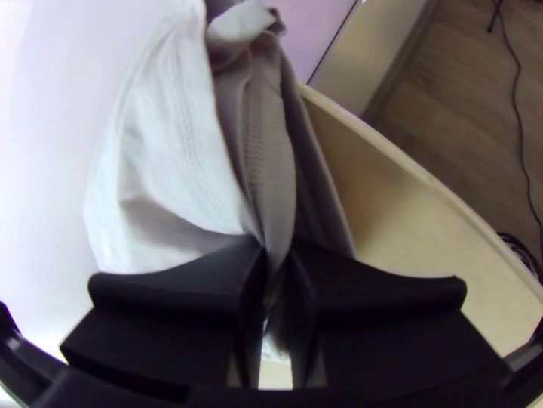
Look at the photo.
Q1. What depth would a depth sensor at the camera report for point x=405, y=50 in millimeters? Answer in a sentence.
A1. Seen from the camera, point x=405, y=50 lies at a depth of 685mm.

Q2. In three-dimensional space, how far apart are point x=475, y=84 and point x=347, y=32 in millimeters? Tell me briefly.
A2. distance from point x=475, y=84 to point x=347, y=32 is roughly 469mm

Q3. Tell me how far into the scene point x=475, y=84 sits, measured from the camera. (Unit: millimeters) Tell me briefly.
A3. The camera depth at point x=475, y=84 is 555mm.

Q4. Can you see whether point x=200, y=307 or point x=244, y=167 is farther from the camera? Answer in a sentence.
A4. In this photo, of point x=200, y=307 and point x=244, y=167, the more distant one is point x=244, y=167.

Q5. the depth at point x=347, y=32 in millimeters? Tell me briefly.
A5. Point x=347, y=32 lies at roughly 488mm from the camera.

